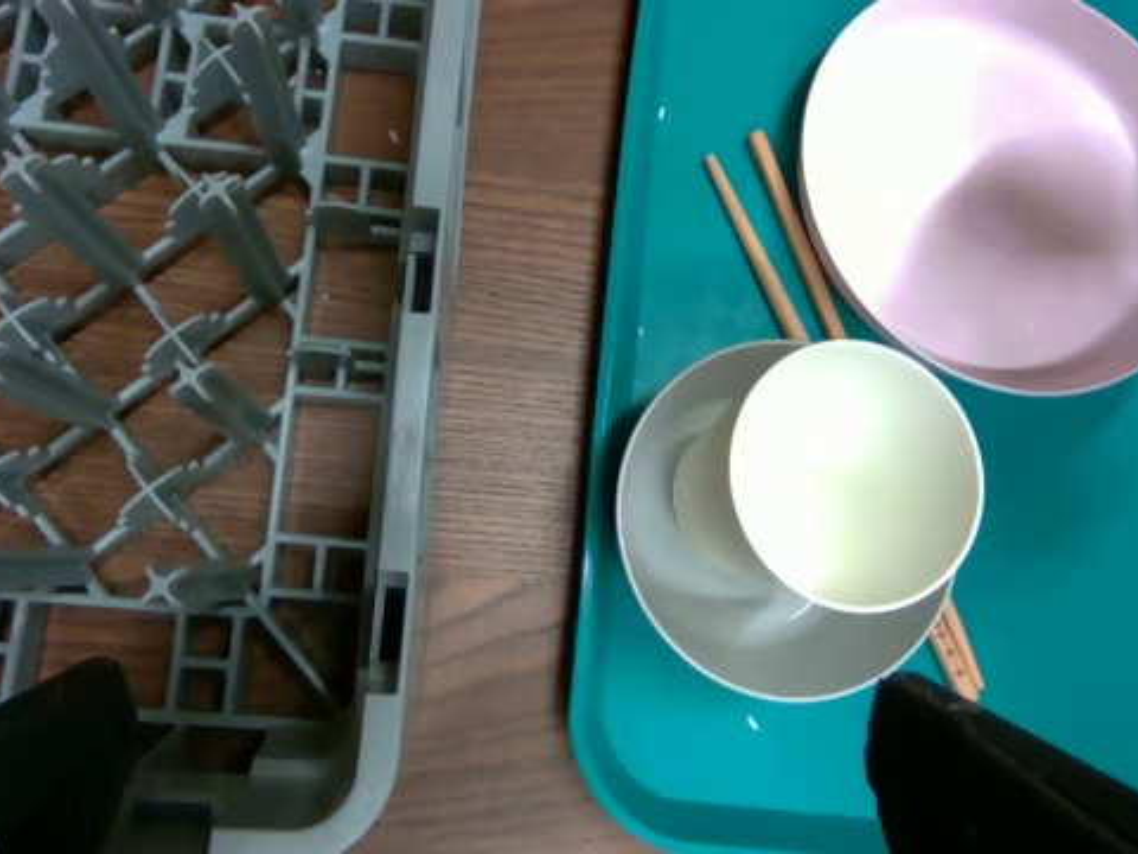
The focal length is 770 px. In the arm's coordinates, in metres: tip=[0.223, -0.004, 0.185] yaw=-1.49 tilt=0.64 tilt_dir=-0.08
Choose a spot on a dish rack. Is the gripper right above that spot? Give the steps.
Dish rack: pixel (141, 119)
Spot straight below the gripper: (437, 611)
Gap right in the image ~ -0.108 m
Gap up in the image ~ 0.169 m
Image right, in the arm's axes = (cos(yaw), sin(yaw)) = (cos(-1.49), sin(-1.49)) = (0.081, -0.997)
Image up, in the arm's axes = (-sin(yaw), cos(yaw)) = (0.997, 0.081)
Move = gap right * image right + gap up * image up = -0.108 * (0.081, -0.997) + 0.169 * (0.997, 0.081) = (0.160, 0.121) m
New position = tip + move = (0.223, -0.004) + (0.160, 0.121) = (0.383, 0.117) m
Length of the move = sqrt(0.160**2 + 0.121**2) = 0.201 m
Lined up (within 0.02 m)? 0.201 >= 0.02, so no
